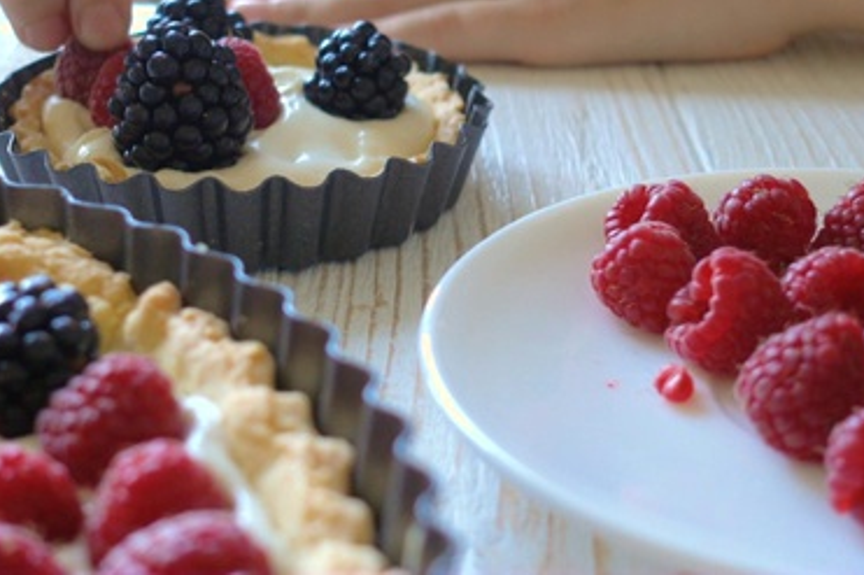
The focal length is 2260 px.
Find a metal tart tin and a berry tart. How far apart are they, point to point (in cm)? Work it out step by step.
Metal tart tin: pixel (273, 201), depth ~ 42.6 cm
Berry tart: pixel (248, 133), depth ~ 44.0 cm
Difference across the image ~ 1.4 cm
Depth difference = 44.0 - 42.6 = 1.4 cm
Distance = sqrt(difference across the image**2 + depth difference**2) = sqrt(1.4**2 + 1.4**2) = 2.0 cm
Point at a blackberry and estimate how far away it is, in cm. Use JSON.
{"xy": [24, 350], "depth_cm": 33.9}
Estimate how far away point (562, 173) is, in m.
0.48
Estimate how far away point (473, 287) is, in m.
0.40
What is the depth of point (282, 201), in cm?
42.6
